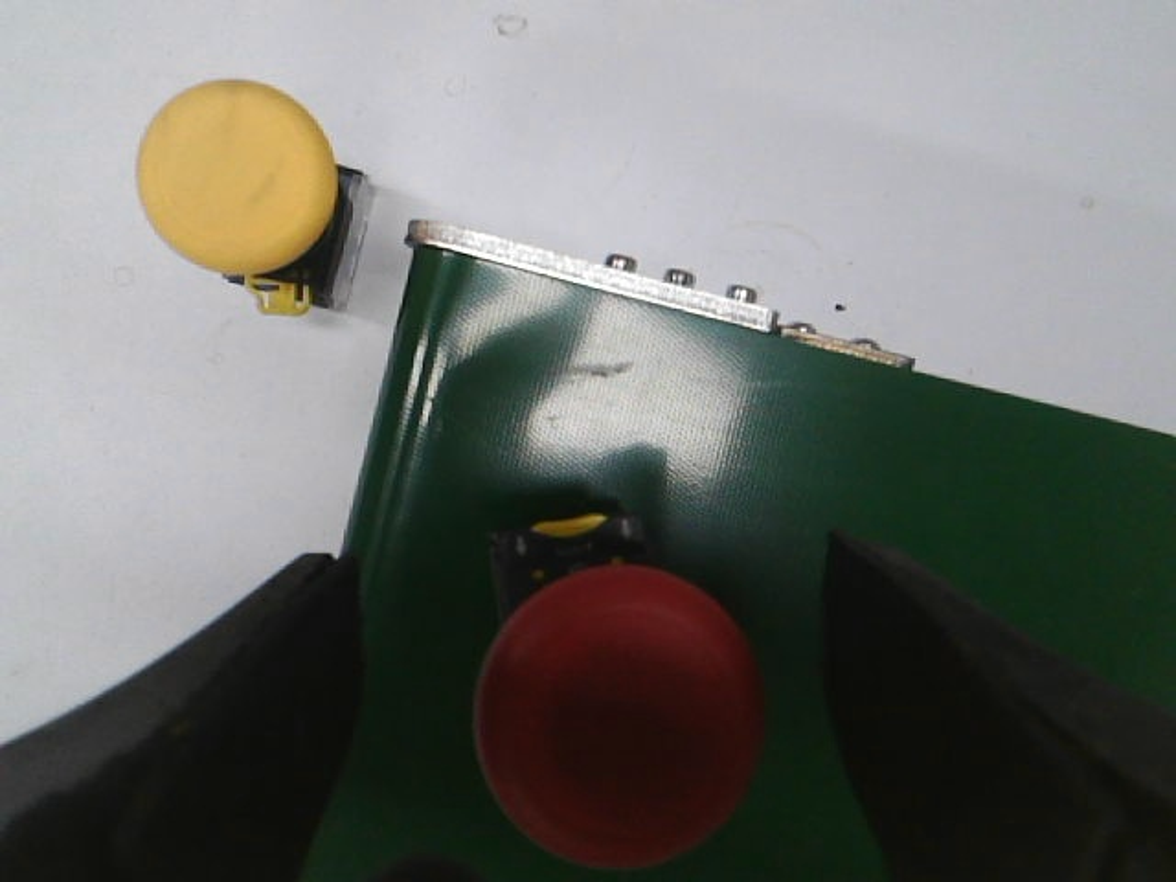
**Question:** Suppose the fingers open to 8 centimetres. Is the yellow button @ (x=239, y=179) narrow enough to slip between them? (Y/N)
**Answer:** Y.

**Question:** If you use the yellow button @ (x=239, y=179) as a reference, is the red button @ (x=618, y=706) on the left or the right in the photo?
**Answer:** Right.

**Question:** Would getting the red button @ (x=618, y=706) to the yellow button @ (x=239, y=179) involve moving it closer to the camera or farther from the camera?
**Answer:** Farther.

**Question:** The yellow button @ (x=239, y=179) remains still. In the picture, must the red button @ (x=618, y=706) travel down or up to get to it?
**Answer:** Up.

